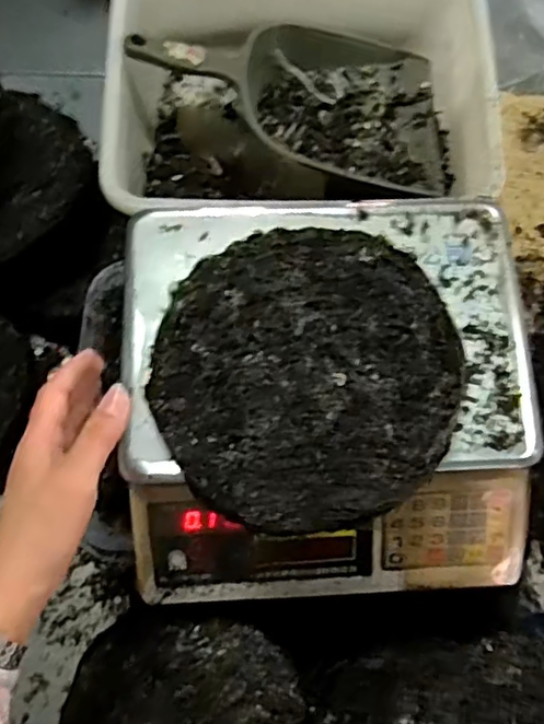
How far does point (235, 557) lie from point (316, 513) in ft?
0.52

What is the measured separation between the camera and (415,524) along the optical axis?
0.54m

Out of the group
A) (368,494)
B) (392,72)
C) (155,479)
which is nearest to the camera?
(368,494)

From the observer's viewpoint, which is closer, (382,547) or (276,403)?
(276,403)

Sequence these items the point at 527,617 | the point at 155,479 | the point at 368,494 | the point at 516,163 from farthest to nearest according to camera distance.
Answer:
the point at 516,163, the point at 527,617, the point at 155,479, the point at 368,494

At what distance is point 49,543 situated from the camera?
387 millimetres

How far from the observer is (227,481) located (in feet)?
1.40

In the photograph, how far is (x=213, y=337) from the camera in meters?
0.46

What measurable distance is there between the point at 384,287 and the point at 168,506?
24.6cm

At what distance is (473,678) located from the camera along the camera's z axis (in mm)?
414

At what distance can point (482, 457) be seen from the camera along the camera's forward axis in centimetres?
50.6

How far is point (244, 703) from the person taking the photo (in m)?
0.59

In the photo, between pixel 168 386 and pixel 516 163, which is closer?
pixel 168 386

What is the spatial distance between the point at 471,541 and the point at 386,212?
28.7 centimetres

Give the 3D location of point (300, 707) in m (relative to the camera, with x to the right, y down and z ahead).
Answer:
(0.025, 0.307, 0.586)

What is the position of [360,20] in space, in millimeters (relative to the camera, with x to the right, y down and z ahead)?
(105, -402, 783)

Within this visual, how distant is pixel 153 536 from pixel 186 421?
0.15 metres

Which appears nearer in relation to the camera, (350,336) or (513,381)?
(350,336)

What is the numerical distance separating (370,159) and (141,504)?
0.45m

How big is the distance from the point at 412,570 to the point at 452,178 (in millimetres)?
427

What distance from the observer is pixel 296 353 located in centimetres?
45.5

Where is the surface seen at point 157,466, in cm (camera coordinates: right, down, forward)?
(-8.7, 8.0, 50.9)

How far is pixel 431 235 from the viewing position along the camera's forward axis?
0.56 metres
